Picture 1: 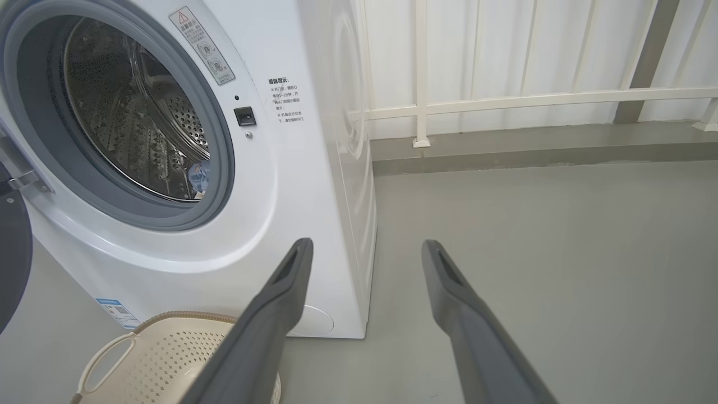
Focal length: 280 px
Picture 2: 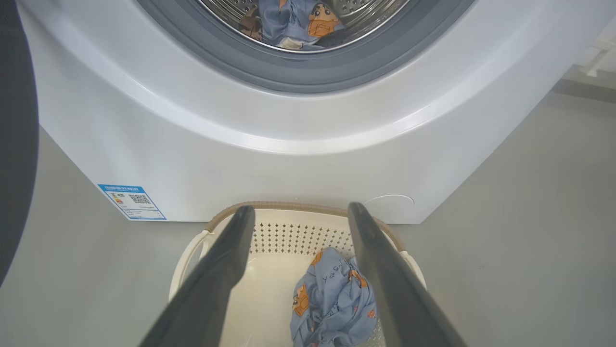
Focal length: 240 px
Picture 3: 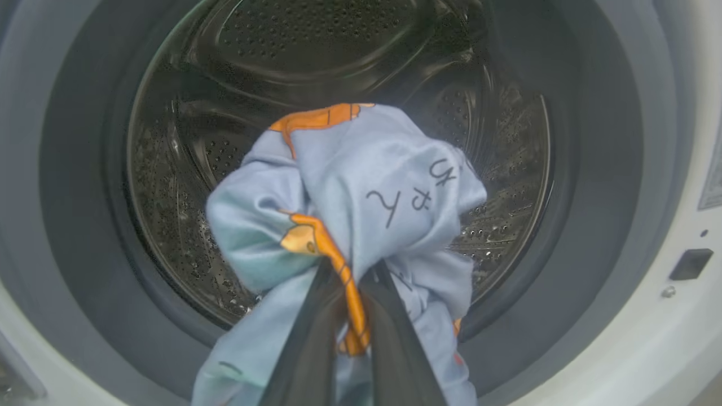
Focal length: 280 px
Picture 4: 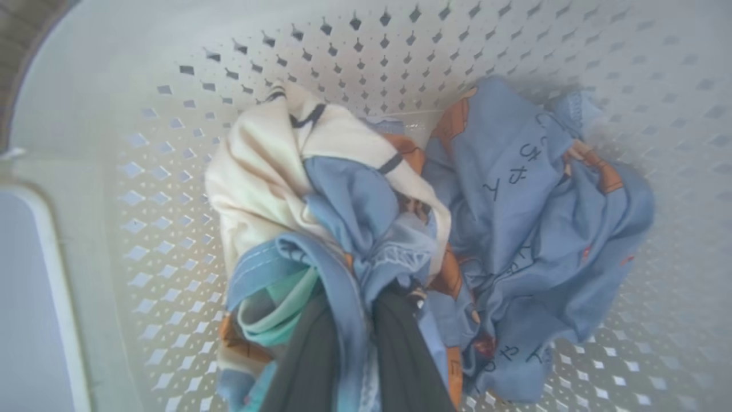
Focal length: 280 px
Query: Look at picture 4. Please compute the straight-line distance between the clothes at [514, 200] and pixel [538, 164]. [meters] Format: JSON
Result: {"answer_m": 0.019}
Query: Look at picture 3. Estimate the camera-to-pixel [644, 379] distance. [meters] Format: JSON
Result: {"answer_m": 0.186}
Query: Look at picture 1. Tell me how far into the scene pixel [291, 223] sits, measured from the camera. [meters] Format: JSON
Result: {"answer_m": 0.381}
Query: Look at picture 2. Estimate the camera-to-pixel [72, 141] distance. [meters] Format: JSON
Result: {"answer_m": 0.266}
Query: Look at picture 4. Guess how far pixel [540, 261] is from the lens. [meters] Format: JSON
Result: {"answer_m": 0.140}
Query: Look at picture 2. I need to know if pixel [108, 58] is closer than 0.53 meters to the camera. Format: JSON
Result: {"answer": true}
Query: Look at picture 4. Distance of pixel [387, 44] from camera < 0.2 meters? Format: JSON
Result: {"answer": true}
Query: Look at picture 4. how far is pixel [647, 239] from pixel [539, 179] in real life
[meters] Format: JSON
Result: {"answer_m": 0.075}
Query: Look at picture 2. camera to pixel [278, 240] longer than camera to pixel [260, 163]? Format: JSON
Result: {"answer": true}
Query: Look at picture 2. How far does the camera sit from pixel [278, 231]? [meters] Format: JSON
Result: {"answer_m": 0.398}
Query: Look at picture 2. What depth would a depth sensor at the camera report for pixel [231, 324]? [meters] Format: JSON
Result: {"answer_m": 0.365}
